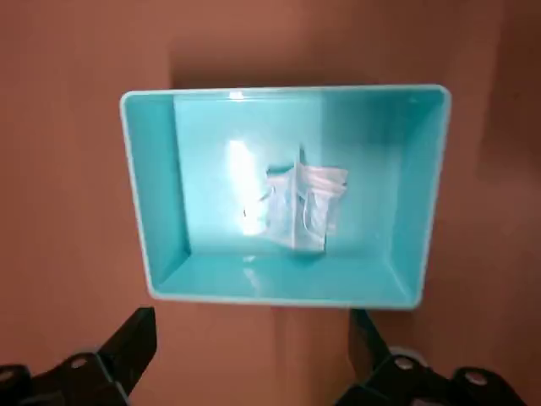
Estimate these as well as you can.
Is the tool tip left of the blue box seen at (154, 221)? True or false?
False.

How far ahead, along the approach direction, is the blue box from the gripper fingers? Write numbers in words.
Twenty-five centimetres.

